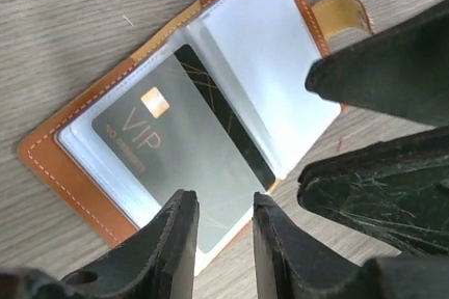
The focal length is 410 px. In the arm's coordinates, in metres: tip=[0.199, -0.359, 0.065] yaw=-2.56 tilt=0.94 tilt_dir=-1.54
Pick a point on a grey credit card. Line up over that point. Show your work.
Grey credit card: pixel (163, 130)
Spot straight below the gripper: (170, 184)
Error right in the picture ≈ -0.003 m
Error up in the picture ≈ 0.025 m
Picture right, in the arm's axes = (cos(yaw), sin(yaw)) = (cos(-2.56), sin(-2.56)) = (-0.836, -0.549)
Picture up, in the arm's axes = (-sin(yaw), cos(yaw)) = (0.549, -0.836)
Move = error right · picture right + error up · picture up = -0.003 · (-0.836, -0.549) + 0.025 · (0.549, -0.836) = (0.016, -0.019) m
Goal = tip + move = (0.199, -0.359) + (0.016, -0.019) = (0.215, -0.378) m
Distance to move = √(0.016² + (-0.019)²) = 0.025 m
Already lined up (within 0.02 m)? 0.025 ≥ 0.02, so no
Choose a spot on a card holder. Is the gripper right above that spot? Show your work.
Card holder: pixel (256, 33)
Spot straight below the gripper: (170, 184)
Error right in the picture ≈ 0.045 m
Error up in the picture ≈ 0.070 m
Picture right, in the arm's axes = (cos(yaw), sin(yaw)) = (cos(-2.56), sin(-2.56)) = (-0.836, -0.549)
Picture up, in the arm's axes = (-sin(yaw), cos(yaw)) = (0.549, -0.836)
Move = error right · picture right + error up · picture up = 0.045 · (-0.836, -0.549) + 0.070 · (0.549, -0.836) = (0.001, -0.083) m
Goal = tip + move = (0.199, -0.359) + (0.001, -0.083) = (0.200, -0.442) m
Distance to move = √(0.001² + (-0.083)²) = 0.083 m
Lined up (within 0.02 m)? 0.083 ≥ 0.02, so no
